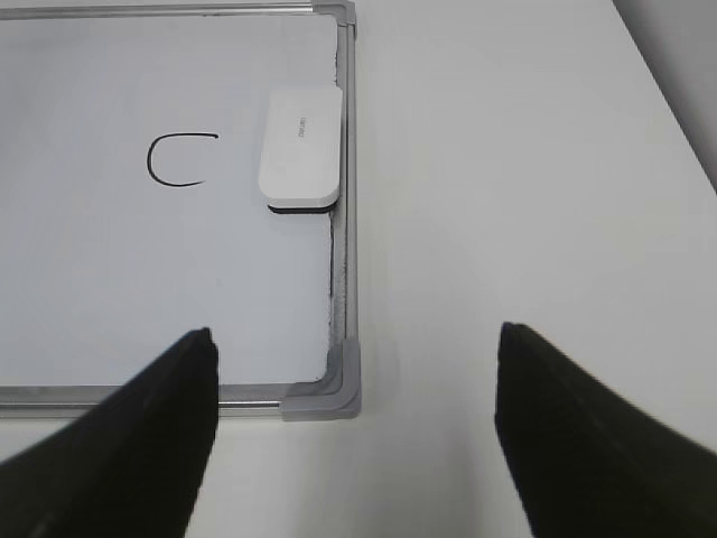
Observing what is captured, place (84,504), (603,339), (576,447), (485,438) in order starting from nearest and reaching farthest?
(84,504), (576,447), (485,438), (603,339)

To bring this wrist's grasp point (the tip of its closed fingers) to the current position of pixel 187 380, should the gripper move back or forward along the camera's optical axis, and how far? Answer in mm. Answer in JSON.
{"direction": "back", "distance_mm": 22}

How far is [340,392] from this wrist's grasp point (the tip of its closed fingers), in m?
0.219

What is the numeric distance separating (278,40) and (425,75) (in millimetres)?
153

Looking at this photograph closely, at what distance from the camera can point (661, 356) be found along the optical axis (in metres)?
0.357

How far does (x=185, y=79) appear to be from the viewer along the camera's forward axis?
0.523 meters

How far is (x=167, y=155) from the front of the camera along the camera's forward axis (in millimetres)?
461

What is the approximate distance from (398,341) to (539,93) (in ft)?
0.958

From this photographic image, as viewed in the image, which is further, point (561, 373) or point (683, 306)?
point (683, 306)

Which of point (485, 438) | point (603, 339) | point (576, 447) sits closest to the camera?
point (576, 447)

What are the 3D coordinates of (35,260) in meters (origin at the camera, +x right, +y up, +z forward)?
(-0.234, -0.009, 0.399)

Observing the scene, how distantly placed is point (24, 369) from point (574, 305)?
1.189 feet

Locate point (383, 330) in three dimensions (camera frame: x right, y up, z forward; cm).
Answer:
(1.5, -5.5, 37.1)

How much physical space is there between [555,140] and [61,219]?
1.335ft

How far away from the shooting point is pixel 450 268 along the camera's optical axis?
0.401 m

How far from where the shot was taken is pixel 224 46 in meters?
0.553

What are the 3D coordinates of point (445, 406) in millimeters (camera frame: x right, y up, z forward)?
(52, -97, 339)

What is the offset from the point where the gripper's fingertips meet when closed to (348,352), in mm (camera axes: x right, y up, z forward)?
(-6, -41, 228)

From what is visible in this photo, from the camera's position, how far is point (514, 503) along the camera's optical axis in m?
0.306

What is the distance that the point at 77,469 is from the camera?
0.069 meters

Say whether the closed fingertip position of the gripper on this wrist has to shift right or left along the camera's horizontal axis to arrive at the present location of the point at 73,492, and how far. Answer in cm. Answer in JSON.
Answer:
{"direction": "left", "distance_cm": 3.2}

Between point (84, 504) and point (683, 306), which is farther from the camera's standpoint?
point (683, 306)

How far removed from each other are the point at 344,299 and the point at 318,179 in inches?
3.77

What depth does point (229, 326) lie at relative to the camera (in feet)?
1.195

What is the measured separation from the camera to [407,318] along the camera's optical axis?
376mm

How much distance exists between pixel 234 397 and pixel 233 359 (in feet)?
0.084

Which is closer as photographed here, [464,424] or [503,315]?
[464,424]
